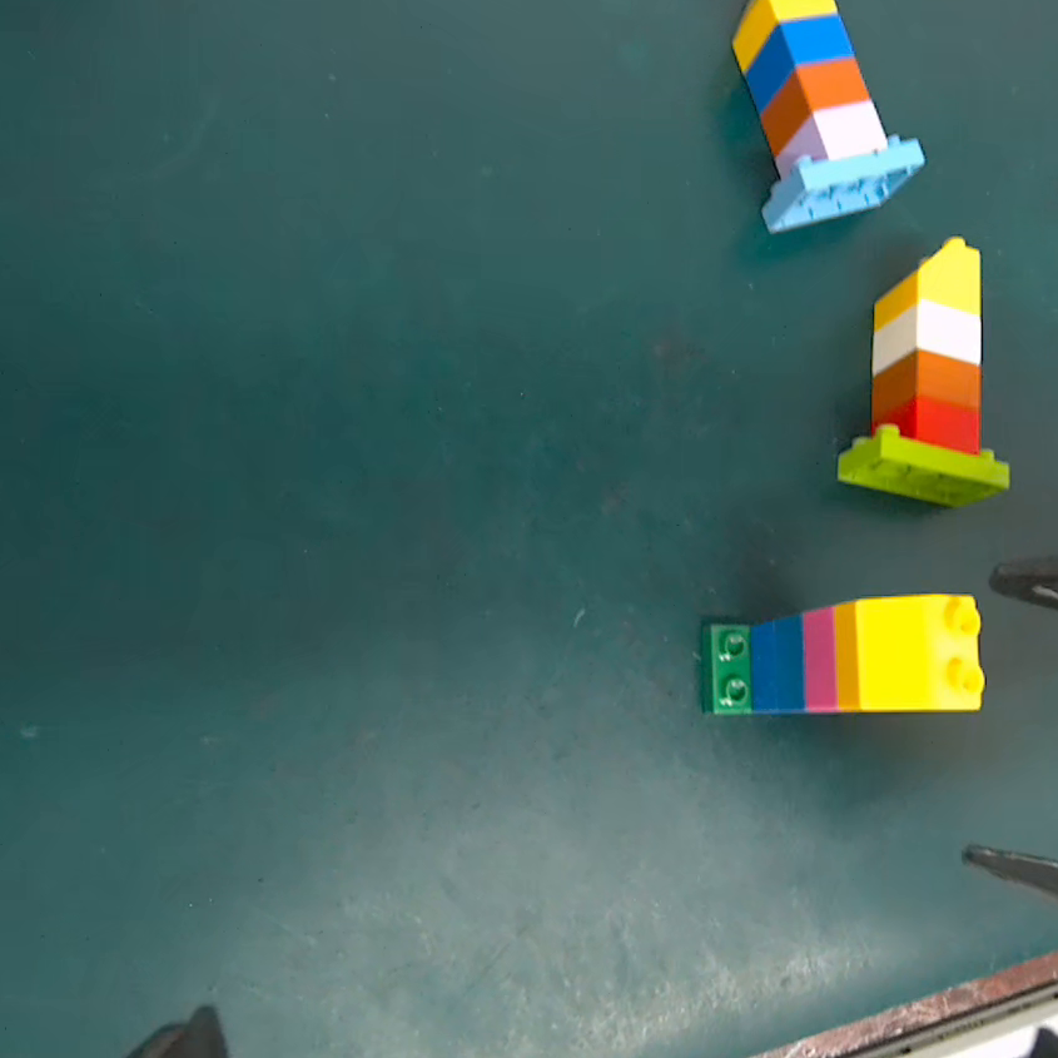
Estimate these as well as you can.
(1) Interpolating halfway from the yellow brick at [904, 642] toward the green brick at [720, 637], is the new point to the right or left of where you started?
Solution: left
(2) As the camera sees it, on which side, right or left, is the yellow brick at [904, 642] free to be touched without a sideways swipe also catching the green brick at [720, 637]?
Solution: right
